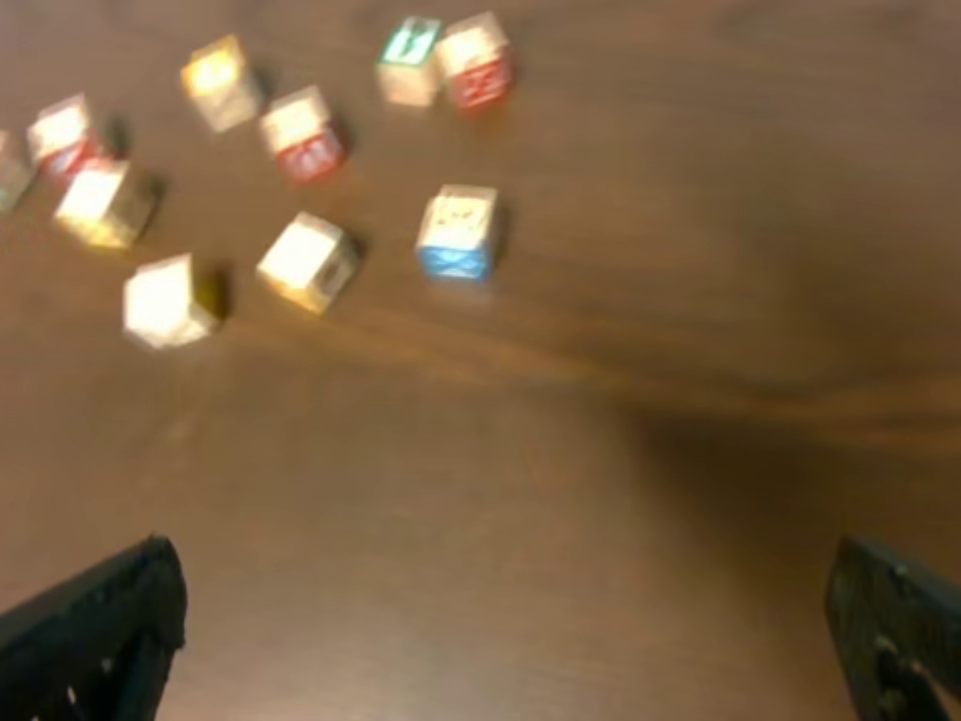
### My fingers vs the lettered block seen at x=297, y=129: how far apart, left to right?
11.0 cm left

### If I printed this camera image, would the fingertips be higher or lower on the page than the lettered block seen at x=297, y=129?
lower

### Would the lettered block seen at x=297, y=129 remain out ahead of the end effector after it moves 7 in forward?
yes

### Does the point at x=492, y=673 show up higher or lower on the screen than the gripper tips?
lower

